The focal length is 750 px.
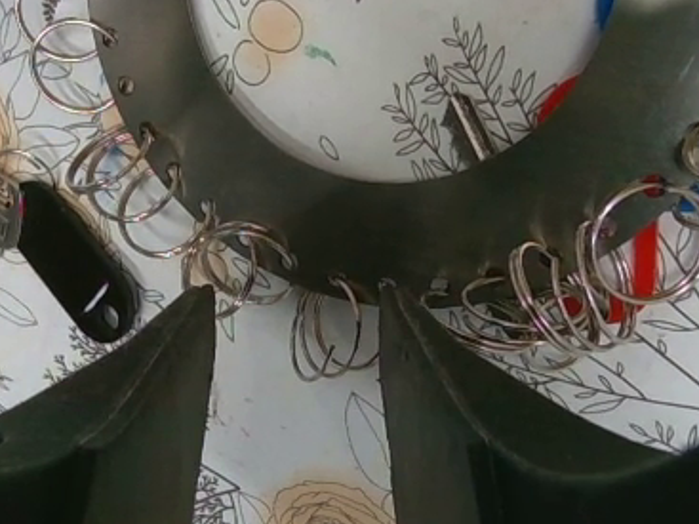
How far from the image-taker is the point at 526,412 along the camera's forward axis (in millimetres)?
87

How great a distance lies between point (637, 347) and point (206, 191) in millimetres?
97

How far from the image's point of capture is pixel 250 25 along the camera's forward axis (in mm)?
158

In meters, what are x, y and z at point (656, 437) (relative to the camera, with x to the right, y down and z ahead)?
(0.062, 0.035, 0.158)

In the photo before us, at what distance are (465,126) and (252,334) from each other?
7.2 centimetres

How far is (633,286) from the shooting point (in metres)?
0.146

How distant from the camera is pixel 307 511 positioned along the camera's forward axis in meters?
0.193

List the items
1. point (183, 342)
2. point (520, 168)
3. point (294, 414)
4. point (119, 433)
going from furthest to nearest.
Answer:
point (294, 414) > point (520, 168) > point (183, 342) > point (119, 433)

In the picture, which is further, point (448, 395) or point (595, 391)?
point (595, 391)

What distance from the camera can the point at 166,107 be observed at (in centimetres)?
16.7

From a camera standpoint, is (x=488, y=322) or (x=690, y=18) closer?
(x=690, y=18)

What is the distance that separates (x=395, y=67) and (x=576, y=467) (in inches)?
4.03

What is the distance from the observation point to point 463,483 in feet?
0.236

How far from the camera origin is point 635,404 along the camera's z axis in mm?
158

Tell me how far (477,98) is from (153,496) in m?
0.097

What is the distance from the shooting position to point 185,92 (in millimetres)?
164

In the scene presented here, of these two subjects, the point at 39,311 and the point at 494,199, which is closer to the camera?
the point at 494,199

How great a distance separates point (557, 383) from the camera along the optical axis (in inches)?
6.36

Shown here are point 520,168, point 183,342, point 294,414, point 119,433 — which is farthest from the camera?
point 294,414

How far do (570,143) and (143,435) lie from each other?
3.79 inches

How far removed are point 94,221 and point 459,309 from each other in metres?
0.094

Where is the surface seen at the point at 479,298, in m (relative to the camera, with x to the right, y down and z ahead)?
(0.026, 0.007, 0.157)

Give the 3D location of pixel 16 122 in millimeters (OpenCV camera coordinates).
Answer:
(-86, -36, 185)
